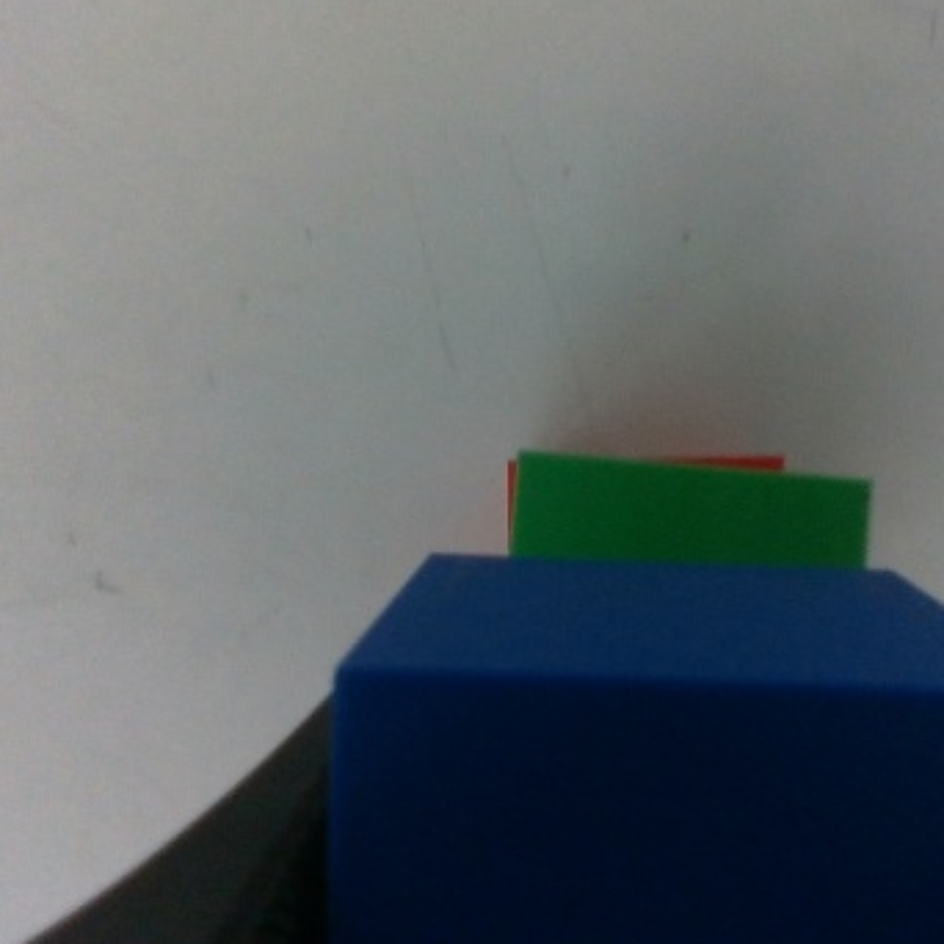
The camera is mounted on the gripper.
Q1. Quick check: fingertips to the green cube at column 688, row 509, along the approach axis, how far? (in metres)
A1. 0.065 metres

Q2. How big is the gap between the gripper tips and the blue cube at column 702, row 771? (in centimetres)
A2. 2.7 centimetres

